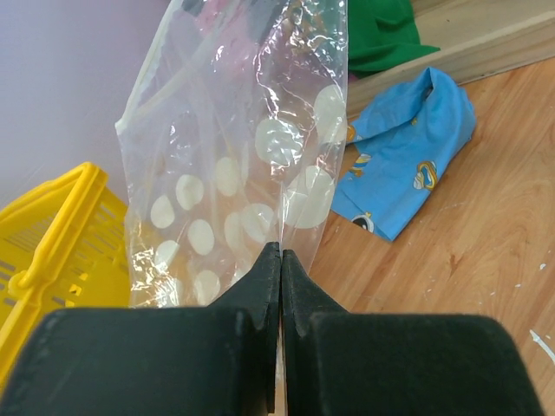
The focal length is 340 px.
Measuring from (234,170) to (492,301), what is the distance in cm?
26.2

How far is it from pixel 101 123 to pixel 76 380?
0.642 m

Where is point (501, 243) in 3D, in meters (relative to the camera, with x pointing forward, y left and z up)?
(0.322, -0.210, -0.031)

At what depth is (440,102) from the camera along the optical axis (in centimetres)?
39.2

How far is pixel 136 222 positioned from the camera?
0.201 meters

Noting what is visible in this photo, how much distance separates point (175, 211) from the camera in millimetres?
198

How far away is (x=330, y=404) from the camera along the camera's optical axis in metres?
0.029

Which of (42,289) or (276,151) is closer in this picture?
(276,151)

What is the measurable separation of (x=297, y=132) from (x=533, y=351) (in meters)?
0.259

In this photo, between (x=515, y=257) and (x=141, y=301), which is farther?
(x=515, y=257)

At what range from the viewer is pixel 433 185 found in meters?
0.374

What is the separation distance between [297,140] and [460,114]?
28.6 cm

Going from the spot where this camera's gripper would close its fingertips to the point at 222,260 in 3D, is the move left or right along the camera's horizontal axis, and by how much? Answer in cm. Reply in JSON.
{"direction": "left", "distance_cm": 3.4}

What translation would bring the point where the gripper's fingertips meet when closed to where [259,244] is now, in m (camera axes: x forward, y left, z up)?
(0.034, 0.012, 0.000)

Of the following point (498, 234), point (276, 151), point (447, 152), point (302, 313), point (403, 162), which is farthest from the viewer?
point (403, 162)

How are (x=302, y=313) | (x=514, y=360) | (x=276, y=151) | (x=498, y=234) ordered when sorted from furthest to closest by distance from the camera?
(x=498, y=234) → (x=276, y=151) → (x=302, y=313) → (x=514, y=360)

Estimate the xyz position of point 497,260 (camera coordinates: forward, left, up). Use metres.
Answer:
(0.316, -0.202, -0.047)

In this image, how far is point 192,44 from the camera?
0.634 feet

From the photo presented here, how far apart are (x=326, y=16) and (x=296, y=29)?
1.9cm

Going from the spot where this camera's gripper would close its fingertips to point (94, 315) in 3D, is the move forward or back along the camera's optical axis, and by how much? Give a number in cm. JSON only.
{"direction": "back", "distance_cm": 11.5}

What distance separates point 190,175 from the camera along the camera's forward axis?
0.639ft

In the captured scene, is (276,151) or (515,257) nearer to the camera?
(276,151)

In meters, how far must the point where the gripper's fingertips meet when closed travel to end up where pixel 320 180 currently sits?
0.039

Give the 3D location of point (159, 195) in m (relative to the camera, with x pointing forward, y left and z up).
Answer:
(0.200, 0.073, 0.009)

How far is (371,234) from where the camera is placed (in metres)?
0.410

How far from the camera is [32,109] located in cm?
51.4

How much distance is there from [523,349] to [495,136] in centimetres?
23.9
